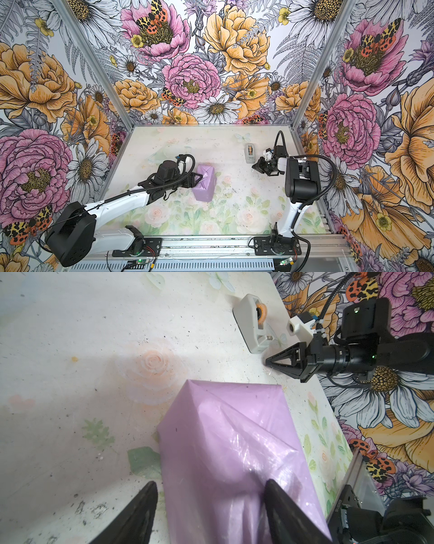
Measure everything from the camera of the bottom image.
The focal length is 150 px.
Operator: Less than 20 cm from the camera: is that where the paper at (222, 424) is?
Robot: yep
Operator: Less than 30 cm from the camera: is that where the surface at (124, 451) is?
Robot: yep
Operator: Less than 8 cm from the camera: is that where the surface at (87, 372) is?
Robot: nope
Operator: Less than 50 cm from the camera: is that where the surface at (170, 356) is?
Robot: yep
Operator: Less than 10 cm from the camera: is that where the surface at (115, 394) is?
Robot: nope
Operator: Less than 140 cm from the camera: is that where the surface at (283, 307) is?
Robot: yep
